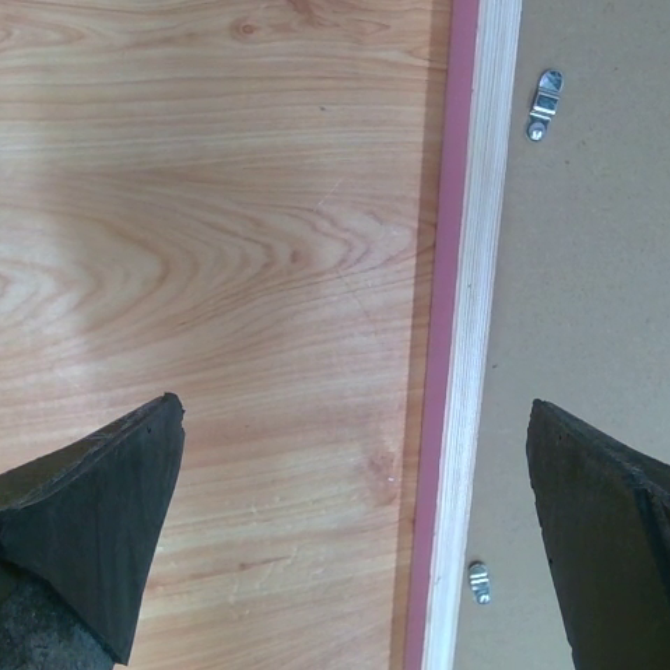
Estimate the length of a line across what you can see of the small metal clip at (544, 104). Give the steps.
Physical size ~ 2.6 cm
Opposite edges: (533, 140), (556, 70)
Apparent size = sqrt((556 - 533)**2 + (140 - 70)**2) = 74 px
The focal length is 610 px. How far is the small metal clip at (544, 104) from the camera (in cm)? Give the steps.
Depth = focal length * physical size / apparent size = 610 * 2.6 / 74 = 21.4 cm
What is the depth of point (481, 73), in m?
0.195
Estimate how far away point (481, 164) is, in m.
0.203
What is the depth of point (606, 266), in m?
0.250
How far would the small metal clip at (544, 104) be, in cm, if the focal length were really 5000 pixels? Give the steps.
Depth = focal length * physical size / apparent size = 5000 * 2.6 / 74 = 175.7 cm
